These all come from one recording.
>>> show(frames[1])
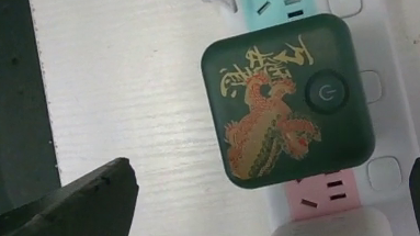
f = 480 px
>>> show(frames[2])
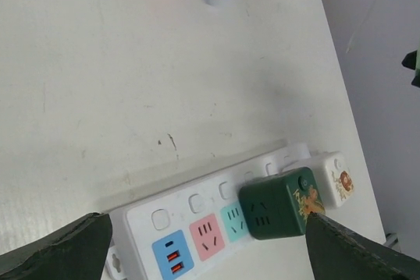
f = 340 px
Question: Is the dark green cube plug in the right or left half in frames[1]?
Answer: right

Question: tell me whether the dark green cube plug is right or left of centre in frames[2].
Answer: right

